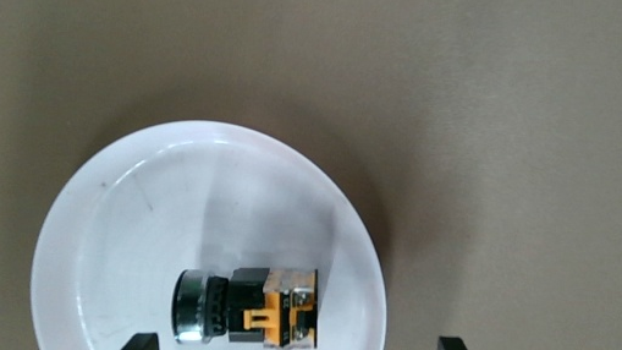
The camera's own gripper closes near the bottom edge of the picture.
To grasp the small white plate located at (x=99, y=235), the jaws have to slide left.
Horizontally, the orange switch located at (x=252, y=309) is offset from the gripper to the left.
The forward distance from the fingertips along the gripper's pointing direction to the small white plate located at (x=99, y=235) is 96 millimetres.
